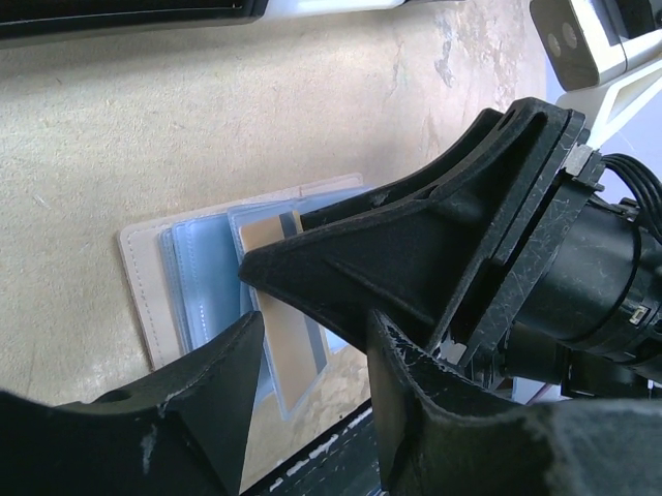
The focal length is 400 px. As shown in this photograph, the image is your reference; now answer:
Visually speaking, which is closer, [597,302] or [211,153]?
[597,302]

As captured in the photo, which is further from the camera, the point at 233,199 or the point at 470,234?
the point at 233,199

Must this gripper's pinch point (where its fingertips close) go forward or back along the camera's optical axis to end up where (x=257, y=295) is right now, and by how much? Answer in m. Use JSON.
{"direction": "forward", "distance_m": 0.023}

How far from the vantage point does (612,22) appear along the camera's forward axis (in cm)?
13.1

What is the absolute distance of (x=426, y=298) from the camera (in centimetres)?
14.5

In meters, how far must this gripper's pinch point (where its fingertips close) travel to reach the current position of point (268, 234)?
0.054

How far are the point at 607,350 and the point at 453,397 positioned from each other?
4.69 inches

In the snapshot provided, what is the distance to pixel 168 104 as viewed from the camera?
6.65 inches

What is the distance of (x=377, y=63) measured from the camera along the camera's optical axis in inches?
11.03

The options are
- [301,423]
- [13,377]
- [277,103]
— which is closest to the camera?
[13,377]

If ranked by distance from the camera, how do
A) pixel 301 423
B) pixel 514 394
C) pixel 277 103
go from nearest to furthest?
pixel 277 103 < pixel 301 423 < pixel 514 394

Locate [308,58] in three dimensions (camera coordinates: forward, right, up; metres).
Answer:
(0.230, -0.016, 0.111)

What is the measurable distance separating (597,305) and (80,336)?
0.623 ft

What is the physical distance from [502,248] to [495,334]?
37 mm

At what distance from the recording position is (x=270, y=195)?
8.37 inches

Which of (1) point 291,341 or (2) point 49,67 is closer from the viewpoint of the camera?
(2) point 49,67

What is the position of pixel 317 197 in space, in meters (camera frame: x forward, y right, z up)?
(0.239, -0.011, 0.032)

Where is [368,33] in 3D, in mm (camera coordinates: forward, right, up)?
(273, 22, 149)

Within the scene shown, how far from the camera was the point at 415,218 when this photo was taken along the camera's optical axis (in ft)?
0.457

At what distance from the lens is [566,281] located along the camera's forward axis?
144 millimetres

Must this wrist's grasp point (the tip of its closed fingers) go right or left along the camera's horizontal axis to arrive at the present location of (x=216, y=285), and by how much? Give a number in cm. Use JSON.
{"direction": "left", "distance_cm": 4.7}

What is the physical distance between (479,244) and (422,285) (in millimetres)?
27

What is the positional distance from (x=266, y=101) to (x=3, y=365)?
0.157 m

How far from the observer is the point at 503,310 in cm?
14.1

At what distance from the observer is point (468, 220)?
0.131m

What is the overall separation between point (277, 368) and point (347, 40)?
0.669 feet

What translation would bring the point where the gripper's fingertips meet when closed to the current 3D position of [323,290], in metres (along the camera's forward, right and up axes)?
(0.008, 0.003, 0.010)
